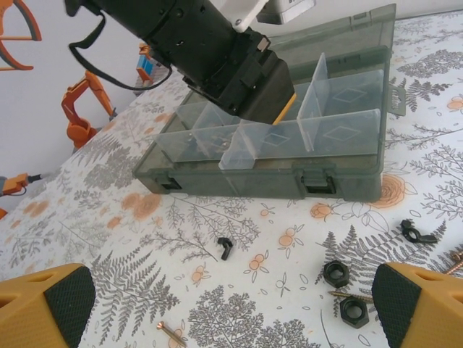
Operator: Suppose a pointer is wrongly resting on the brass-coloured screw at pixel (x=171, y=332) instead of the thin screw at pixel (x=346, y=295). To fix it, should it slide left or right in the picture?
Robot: right
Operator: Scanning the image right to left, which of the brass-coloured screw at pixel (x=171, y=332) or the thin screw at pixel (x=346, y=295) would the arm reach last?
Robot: the brass-coloured screw
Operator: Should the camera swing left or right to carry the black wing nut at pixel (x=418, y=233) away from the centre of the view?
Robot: left
